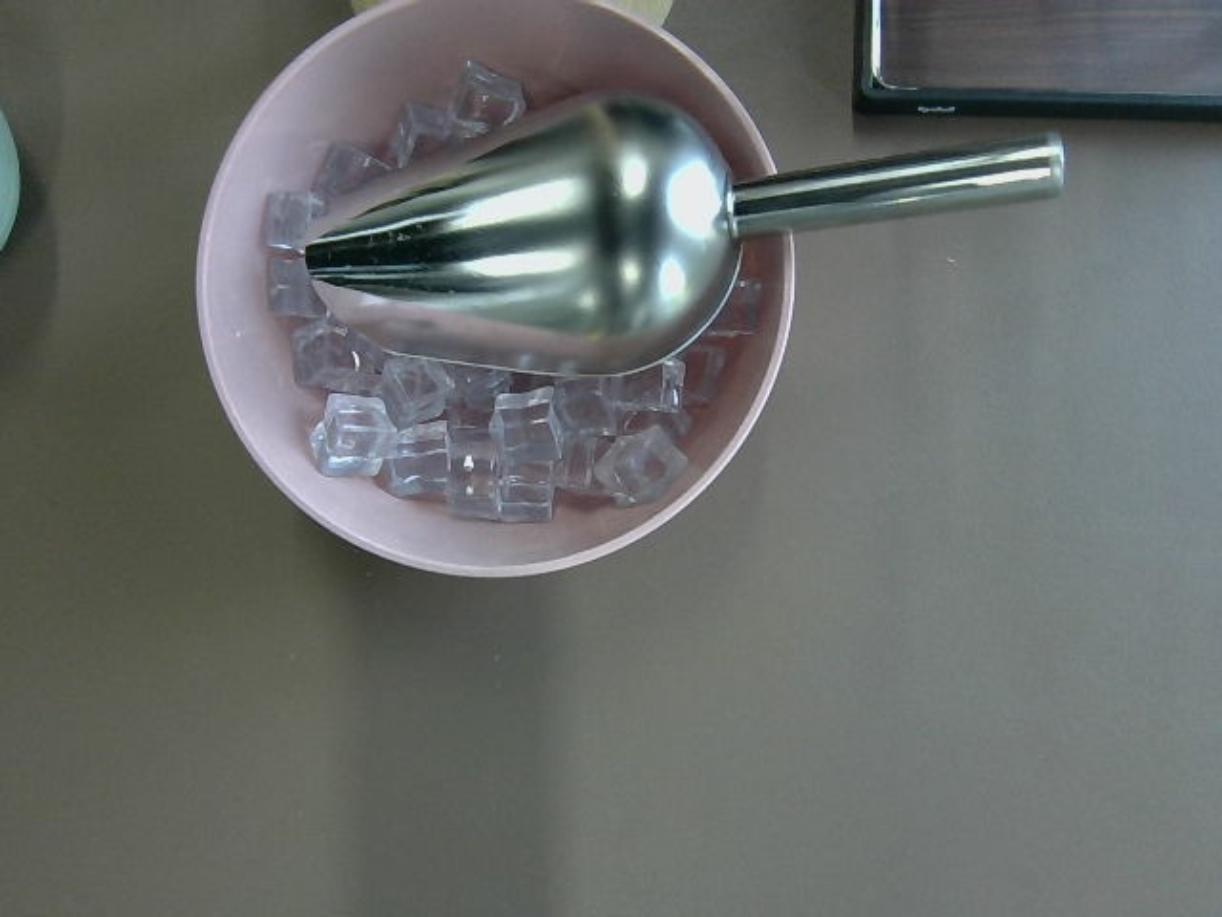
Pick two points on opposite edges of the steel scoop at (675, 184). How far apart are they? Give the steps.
Physical size ~ 7.0 cm
Edges: (638, 96), (723, 298)
Size in the image = sqrt((723 - 638)**2 + (298 - 96)**2) = 219 px
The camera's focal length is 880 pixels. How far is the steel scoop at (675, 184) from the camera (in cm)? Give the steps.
Distance = focal length * physical size / size in the image = 880 * 7.0 / 219 = 28.1 cm
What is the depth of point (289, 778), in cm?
38.9
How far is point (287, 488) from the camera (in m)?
0.296
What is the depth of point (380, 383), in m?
0.331
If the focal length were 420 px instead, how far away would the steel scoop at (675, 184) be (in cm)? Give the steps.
Distance = focal length * physical size / size in the image = 420 * 7.0 / 219 = 13.4 cm
